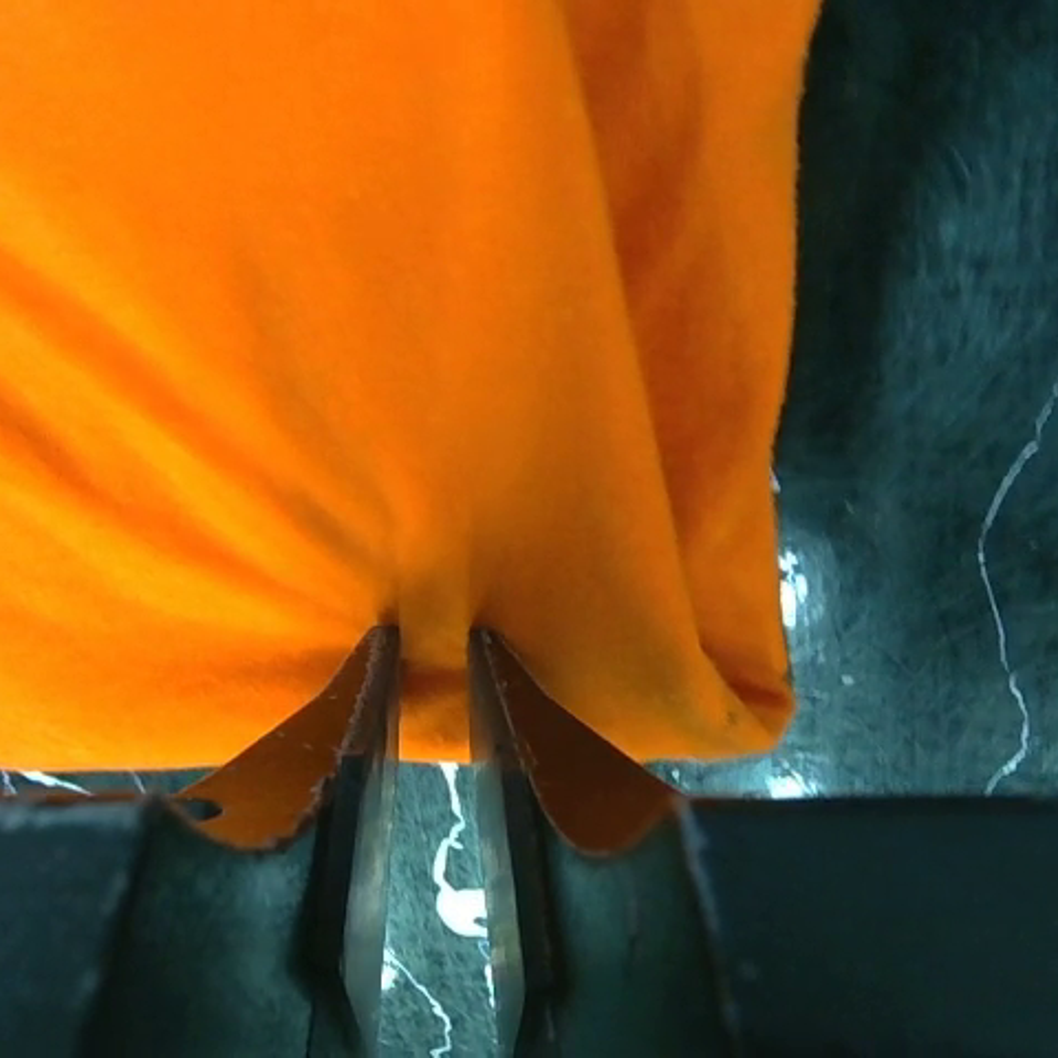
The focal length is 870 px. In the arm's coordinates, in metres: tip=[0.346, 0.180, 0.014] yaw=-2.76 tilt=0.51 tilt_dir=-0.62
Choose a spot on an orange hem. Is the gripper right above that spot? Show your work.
Orange hem: pixel (430, 629)
Where the gripper would land: (432, 650)
Error right in the image ≈ 0.002 m
Error up in the image ≈ 0.007 m
Image right, in the arm's axes = (cos(yaw), sin(yaw)) = (cos(-2.76), sin(-2.76)) = (-0.928, -0.372)
Image up, in the arm's axes = (-sin(yaw), cos(yaw)) = (0.372, -0.928)
Move = error right × image right + error up × image up = 0.002 × (-0.928, -0.372) + 0.007 × (0.372, -0.928) = (0.001, -0.007) m
Goal = tip + move = (0.346, 0.180) + (0.001, -0.007) = (0.347, 0.173) m
Length of the move = √(0.001² + (-0.007)²) = 0.007 m
Lined up (within 0.02 m)? 0.007 < 0.02, so yes
